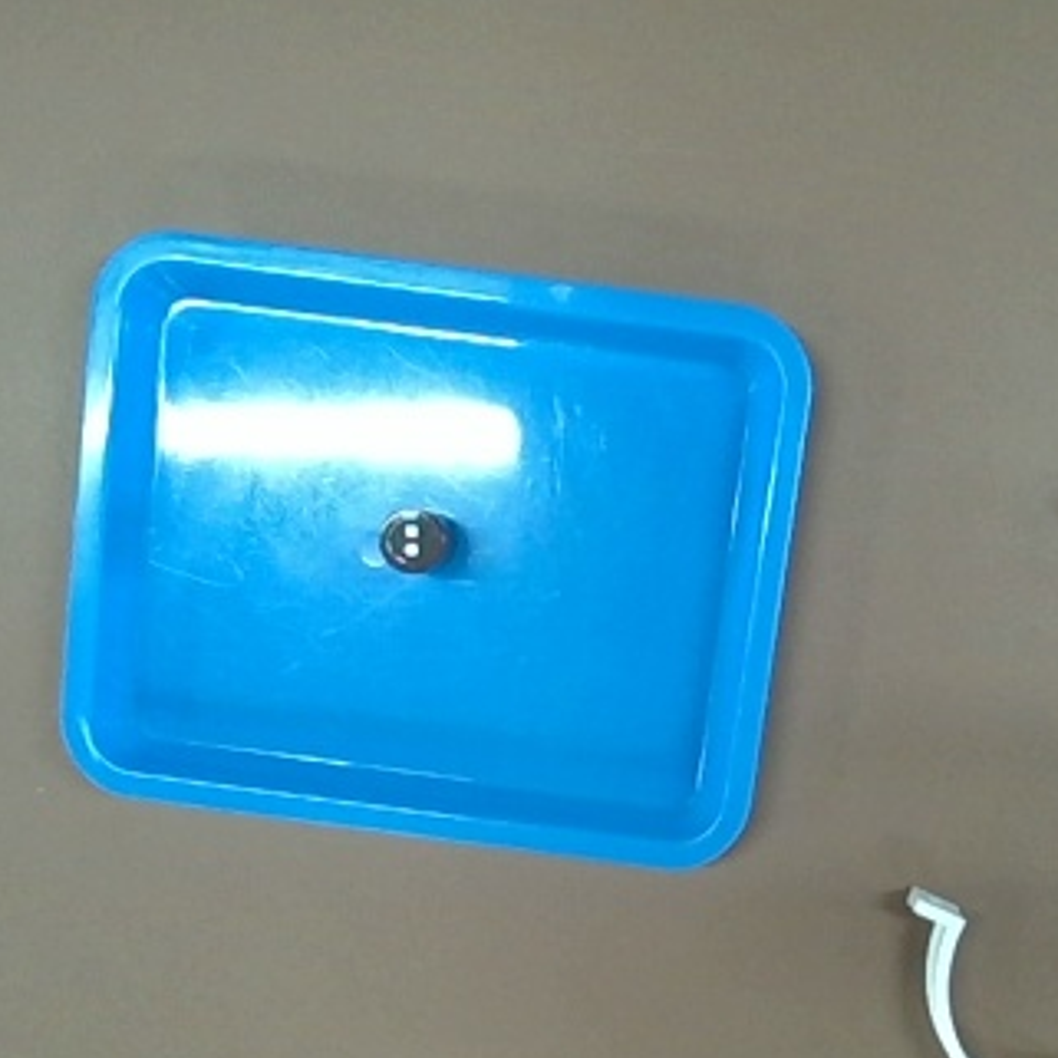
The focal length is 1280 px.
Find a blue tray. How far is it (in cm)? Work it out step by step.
Location: (558, 690)
Edge pixels: (77, 504), (780, 596)
Span in pixels = √((780 − 77)² + (596 − 504)²) = 709 px
Real span ≈ 33.1 cm
Distance from the camera = focal length × real span ÷ span in pixels = 1280 × 33.1 ÷ 709 = 59.8 cm
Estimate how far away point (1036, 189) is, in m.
0.595
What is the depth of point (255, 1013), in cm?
65.7
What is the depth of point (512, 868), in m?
0.644
